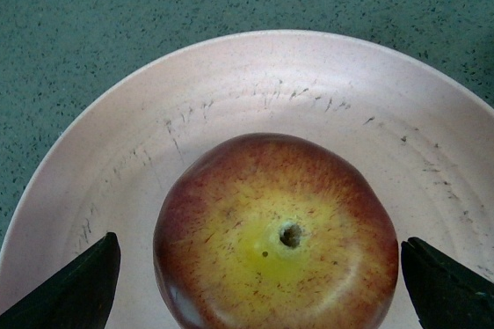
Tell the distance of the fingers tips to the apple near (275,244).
1.6 cm.
